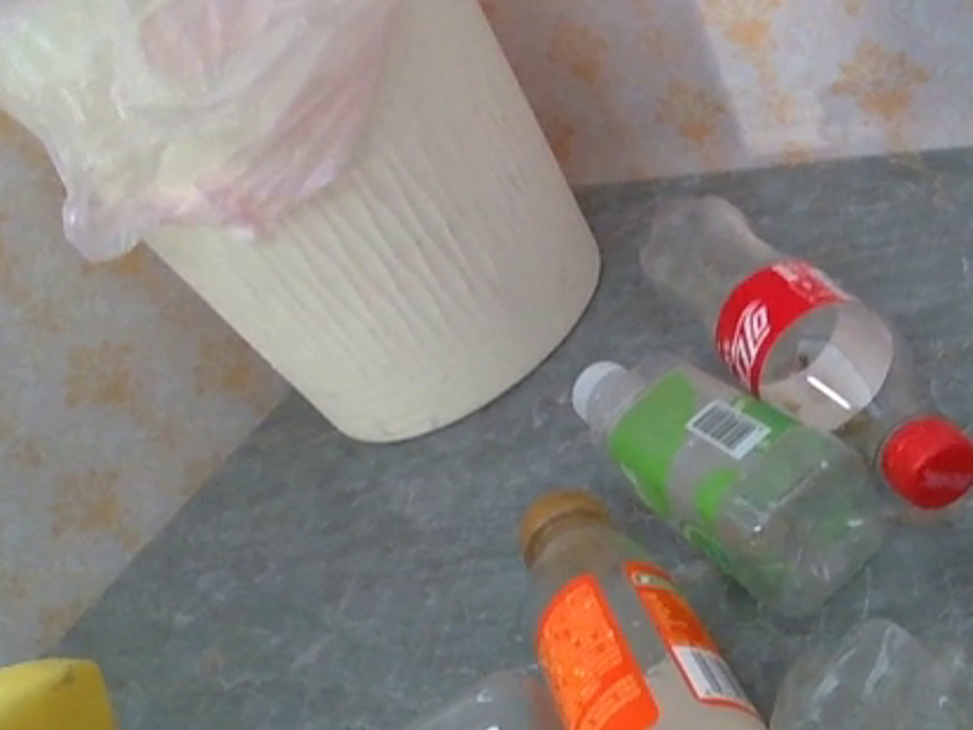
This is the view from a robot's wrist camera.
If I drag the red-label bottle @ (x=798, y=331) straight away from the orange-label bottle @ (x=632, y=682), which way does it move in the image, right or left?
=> right
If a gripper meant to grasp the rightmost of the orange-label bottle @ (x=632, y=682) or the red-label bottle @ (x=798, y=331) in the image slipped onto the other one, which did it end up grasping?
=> the orange-label bottle
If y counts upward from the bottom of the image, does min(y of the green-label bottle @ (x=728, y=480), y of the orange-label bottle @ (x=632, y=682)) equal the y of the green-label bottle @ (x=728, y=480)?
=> no
